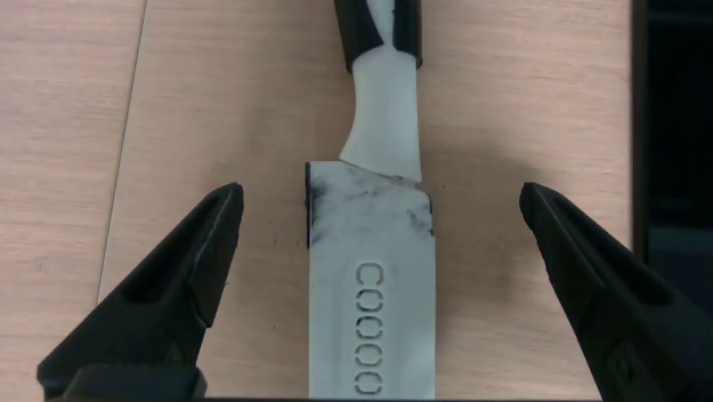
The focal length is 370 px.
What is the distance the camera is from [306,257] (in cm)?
15.6

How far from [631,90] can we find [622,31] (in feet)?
0.098

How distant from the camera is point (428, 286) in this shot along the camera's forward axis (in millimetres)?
134

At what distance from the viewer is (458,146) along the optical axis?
0.535ft

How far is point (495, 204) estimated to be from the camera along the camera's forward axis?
15.9 cm

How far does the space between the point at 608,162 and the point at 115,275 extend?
21.8 centimetres

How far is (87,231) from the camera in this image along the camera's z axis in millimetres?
158

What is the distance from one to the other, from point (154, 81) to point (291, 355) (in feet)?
0.449

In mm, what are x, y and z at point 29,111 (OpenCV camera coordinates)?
(-150, -41, 168)

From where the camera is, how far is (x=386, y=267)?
0.133 m

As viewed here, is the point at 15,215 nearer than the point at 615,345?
No

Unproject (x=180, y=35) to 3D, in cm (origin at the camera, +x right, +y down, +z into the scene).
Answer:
(-8.3, -7.8, 17.3)

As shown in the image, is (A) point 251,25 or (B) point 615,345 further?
(A) point 251,25

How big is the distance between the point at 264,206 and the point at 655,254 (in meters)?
0.166

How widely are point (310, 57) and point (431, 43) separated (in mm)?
56

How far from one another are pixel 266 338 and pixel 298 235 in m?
0.044

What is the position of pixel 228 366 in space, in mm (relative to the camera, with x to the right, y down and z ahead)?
(-52, 67, 149)

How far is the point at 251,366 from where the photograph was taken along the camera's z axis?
0.490 ft

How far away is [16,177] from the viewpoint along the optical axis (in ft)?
0.533

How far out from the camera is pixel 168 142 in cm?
16.5

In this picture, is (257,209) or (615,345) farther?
(257,209)
